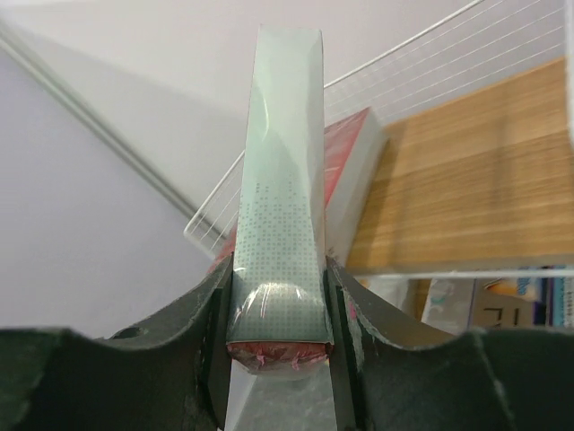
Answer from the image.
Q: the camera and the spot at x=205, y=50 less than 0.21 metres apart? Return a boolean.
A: false
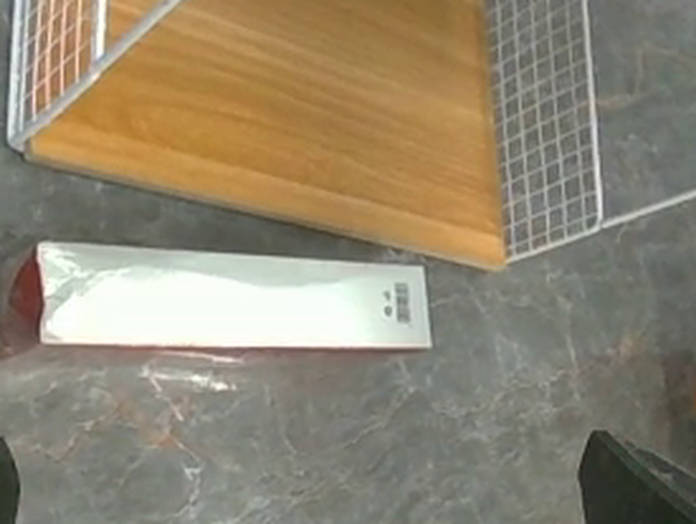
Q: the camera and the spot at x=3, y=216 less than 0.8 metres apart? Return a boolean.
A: true
